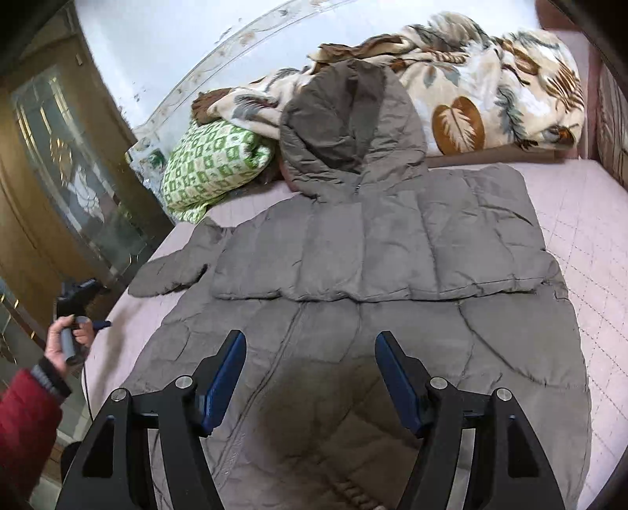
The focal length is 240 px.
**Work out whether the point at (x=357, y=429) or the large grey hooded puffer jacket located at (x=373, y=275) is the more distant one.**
the large grey hooded puffer jacket located at (x=373, y=275)

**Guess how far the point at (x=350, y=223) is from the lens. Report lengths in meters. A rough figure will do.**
roughly 0.29 m

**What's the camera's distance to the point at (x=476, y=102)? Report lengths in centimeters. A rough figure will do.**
roughly 29 cm

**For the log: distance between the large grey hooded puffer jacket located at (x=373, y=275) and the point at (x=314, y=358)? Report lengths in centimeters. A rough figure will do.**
roughly 9 cm

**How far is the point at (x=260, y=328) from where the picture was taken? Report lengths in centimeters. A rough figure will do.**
roughly 25 cm

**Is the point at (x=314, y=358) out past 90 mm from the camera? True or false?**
true

